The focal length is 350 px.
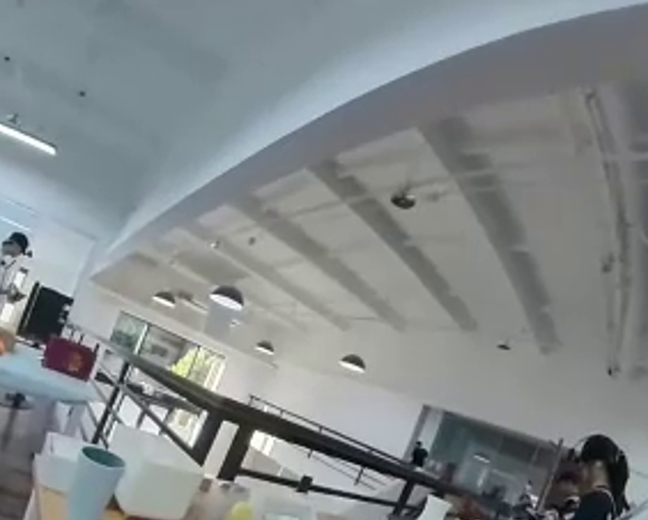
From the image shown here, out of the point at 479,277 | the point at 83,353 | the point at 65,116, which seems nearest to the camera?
the point at 83,353

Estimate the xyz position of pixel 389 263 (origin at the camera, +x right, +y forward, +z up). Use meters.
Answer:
(1.072, 6.115, -0.041)

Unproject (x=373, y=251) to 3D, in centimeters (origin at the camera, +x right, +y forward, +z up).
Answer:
(78.2, 592.7, 13.4)

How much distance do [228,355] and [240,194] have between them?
17.100 ft

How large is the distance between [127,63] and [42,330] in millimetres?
2931

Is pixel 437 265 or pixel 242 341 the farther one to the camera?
pixel 242 341

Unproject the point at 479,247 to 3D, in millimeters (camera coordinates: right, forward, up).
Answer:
(1979, 4747, 222)

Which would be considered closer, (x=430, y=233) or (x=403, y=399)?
(x=430, y=233)

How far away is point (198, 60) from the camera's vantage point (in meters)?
3.226

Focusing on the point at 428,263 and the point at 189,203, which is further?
the point at 428,263

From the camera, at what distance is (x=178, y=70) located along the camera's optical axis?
336.9 centimetres

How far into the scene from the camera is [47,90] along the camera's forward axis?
3650mm

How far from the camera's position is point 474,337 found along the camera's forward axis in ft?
22.081

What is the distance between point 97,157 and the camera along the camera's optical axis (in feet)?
15.458

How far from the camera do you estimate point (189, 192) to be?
2.405 meters

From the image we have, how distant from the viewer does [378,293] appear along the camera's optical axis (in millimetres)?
7142

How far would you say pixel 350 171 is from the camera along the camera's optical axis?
14.227 ft

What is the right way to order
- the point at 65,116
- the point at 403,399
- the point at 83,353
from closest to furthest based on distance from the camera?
the point at 83,353 → the point at 65,116 → the point at 403,399

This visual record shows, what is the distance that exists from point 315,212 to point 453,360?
3792 millimetres

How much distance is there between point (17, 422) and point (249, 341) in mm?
5198

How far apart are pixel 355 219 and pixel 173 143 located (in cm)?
266.9

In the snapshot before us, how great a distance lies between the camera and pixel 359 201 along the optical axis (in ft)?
15.323

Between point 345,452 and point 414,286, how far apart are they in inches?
205.39
